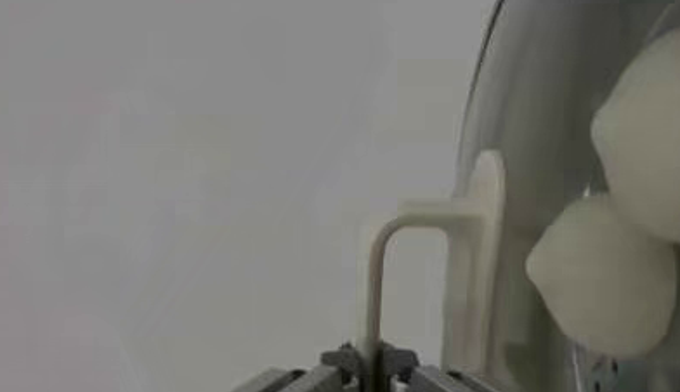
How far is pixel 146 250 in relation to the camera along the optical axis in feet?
1.624

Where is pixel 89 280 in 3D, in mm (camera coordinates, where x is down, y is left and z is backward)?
(74, 219, -496)

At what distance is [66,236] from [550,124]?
0.408 meters

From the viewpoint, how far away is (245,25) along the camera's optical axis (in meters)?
0.479

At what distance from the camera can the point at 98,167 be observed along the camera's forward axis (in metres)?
0.486

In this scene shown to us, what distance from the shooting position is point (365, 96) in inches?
19.20

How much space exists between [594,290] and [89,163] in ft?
1.341

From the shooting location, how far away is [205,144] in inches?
19.19

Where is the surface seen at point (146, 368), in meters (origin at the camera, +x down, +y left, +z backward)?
(0.155, 0.174, -0.509)

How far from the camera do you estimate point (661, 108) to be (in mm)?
190

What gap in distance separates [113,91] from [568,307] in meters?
0.394

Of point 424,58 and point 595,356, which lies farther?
point 424,58

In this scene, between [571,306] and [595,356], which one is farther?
[595,356]

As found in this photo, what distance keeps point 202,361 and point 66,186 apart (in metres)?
0.193

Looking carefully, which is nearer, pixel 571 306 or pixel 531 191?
pixel 571 306

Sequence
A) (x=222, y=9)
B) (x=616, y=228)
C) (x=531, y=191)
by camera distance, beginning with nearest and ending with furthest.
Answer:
(x=616, y=228) < (x=531, y=191) < (x=222, y=9)

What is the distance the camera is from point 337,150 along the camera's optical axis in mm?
492

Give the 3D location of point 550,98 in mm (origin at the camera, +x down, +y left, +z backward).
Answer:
(-45, -97, -263)

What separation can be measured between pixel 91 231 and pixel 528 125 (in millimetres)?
380

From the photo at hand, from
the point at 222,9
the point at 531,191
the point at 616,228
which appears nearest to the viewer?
the point at 616,228

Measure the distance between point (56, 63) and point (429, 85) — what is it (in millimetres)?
312

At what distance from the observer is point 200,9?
476 millimetres

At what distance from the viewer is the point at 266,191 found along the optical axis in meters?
0.494
